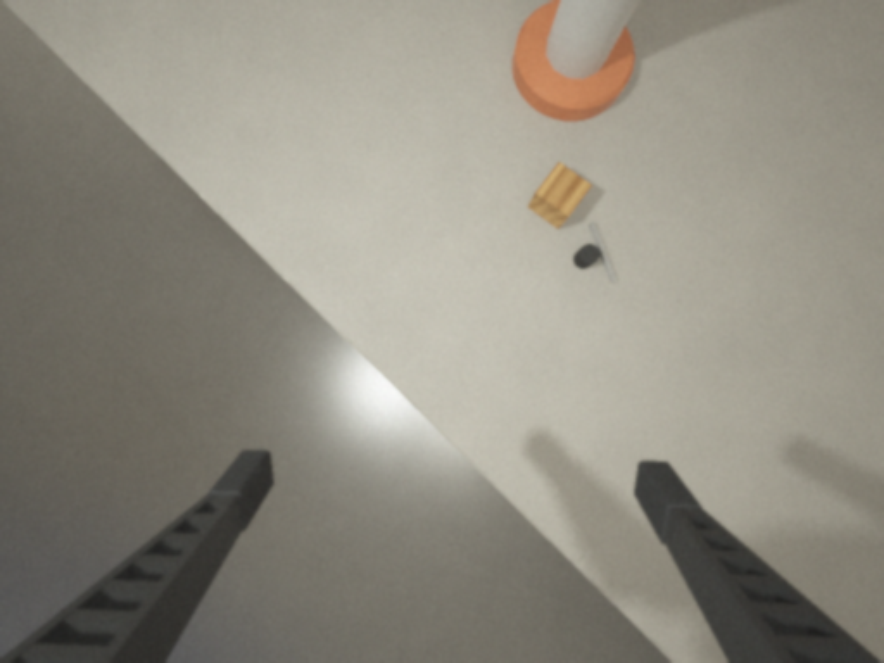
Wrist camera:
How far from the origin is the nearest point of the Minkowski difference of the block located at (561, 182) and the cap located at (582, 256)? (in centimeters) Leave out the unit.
2.1
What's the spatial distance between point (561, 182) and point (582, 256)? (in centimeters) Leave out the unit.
5.4
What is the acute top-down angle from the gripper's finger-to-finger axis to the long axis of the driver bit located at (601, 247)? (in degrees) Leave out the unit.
70
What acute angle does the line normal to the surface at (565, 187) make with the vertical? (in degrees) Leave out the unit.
0
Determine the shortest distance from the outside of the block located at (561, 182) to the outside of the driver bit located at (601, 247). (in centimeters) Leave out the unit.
1.6
